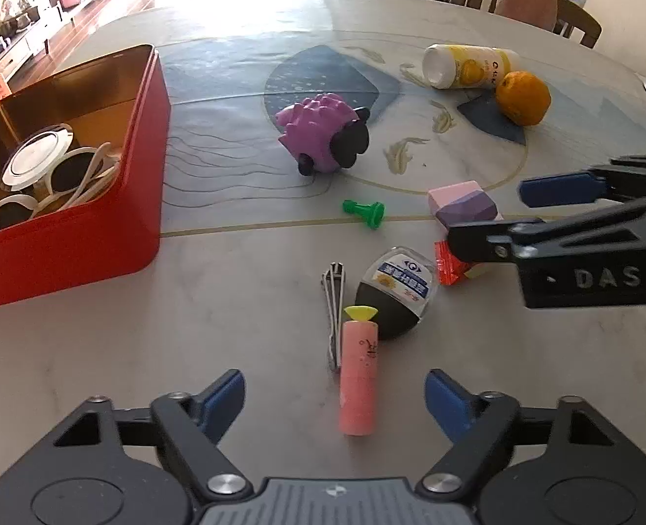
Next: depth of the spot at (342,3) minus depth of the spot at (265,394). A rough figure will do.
About 259 mm.
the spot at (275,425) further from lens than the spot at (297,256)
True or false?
False.
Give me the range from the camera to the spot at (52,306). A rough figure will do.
About 184 mm.
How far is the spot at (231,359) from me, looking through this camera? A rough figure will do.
About 177 mm.
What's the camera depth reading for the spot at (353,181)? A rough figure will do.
About 242 mm.
